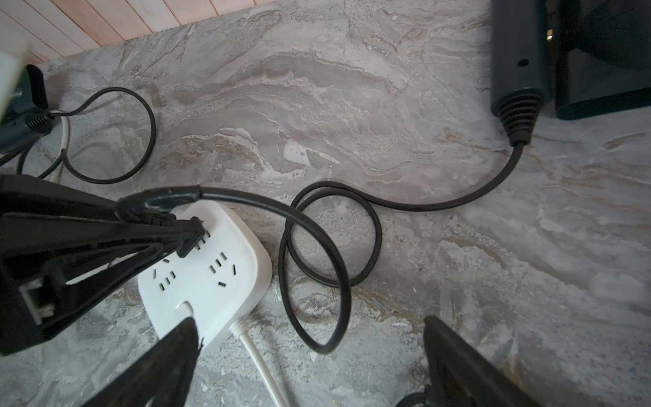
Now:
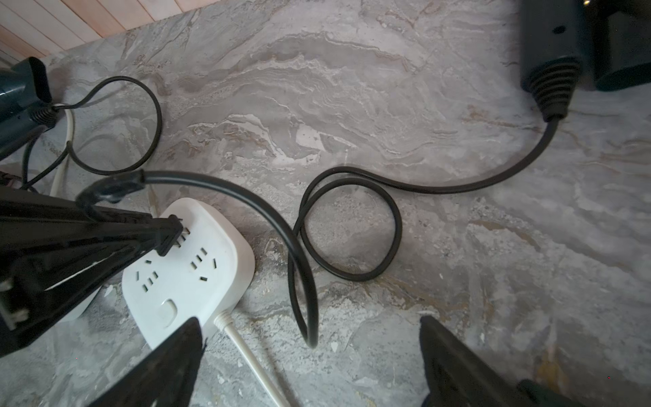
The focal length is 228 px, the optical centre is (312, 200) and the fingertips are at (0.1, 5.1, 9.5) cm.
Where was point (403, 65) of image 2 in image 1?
[386, 86]
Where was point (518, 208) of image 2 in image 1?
[486, 226]
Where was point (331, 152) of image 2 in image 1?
[316, 167]
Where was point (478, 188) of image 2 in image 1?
[452, 206]
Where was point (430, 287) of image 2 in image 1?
[404, 300]
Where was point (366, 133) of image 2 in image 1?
[350, 150]
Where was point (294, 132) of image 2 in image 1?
[282, 147]
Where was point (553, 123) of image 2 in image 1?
[519, 148]
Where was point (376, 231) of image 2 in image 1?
[356, 245]
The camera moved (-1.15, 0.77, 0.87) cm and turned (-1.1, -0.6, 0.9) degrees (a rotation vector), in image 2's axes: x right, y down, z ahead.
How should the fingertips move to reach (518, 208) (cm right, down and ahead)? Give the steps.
Match in image 1: (486, 226)
Lens distortion: small
With the camera's turn undone = (486, 226) rotated by (1.1, 0.6, -0.9) degrees = (490, 219)
Disparity in x = 490 - 518 = -28 px
Pixels from centre = 490 - 312 = 178 px
Depth = (focal length × move right - pixels from centre × move ahead) / disparity = (228 × (-1.15) - 178 × 0.87) / (-28) = (-262.2 - 154.86) / (-28) = -417.06 / (-28) = 14.9 cm
Right of the camera = (x - centre x) × depth / focal length = (518 - 312) × 14.9 / 228 = 13.5 cm
Down from the camera = (y - centre y) × depth / focal length = (208 - 200) × 14.9 / 228 = 0.5 cm
From the fingertips = (right, down, depth) - fingertips = (13.5, 0.5, 14.9) - (0.1, 5.1, 9.5) = (13.4, -4.6, 5.4) cm
Is that point where the fingertips would close? no
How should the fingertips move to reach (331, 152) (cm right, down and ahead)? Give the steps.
Match in image 1: (316, 167)
Lens distortion: small
With the camera's turn undone = (316, 167) rotated by (1.1, 0.6, -0.9) degrees = (318, 162)
Disparity in x = 318 - 331 = -13 px
Pixels from centre = 318 - 312 = 6 px
Depth = (focal length × move right - pixels from centre × move ahead) / disparity = (228 × (-1.15) - 6 × 0.87) / (-13) = (-262.2 - 5.22) / (-13) = -267.42 / (-13) = 20.6 cm
Right of the camera ≈ 1.7 cm
Down from the camera ≈ -4.1 cm
From the fingertips = (right, down, depth) - fingertips = (1.7, -4.1, 20.6) - (0.1, 5.1, 9.5) = (1.6, -9.2, 11.1) cm
Is that point where the fingertips would close? no
